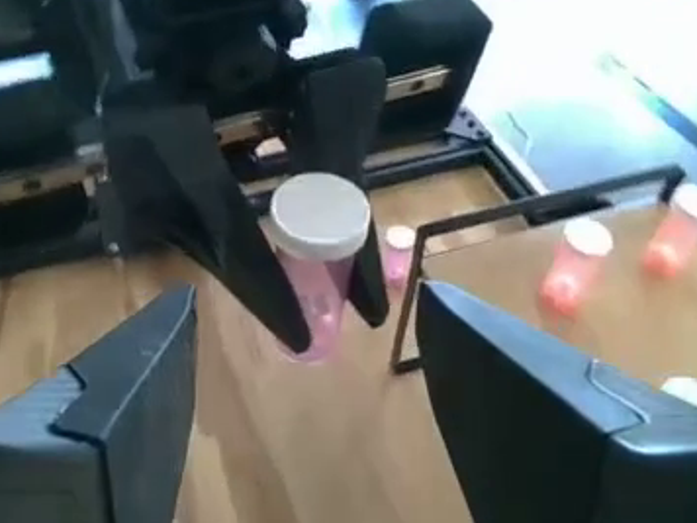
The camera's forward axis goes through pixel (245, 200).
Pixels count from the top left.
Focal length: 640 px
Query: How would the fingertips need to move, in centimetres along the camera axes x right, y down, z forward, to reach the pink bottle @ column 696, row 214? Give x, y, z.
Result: (25.4, -0.8, 27.0)
